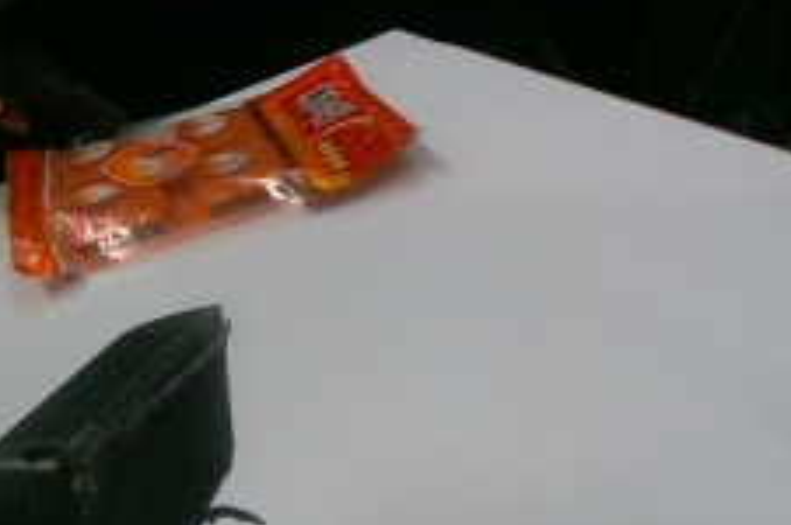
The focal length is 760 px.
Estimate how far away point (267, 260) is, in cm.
43.3
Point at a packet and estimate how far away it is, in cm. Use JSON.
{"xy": [204, 169], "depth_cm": 48.8}
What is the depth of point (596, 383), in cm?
33.1
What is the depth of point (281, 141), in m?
0.514
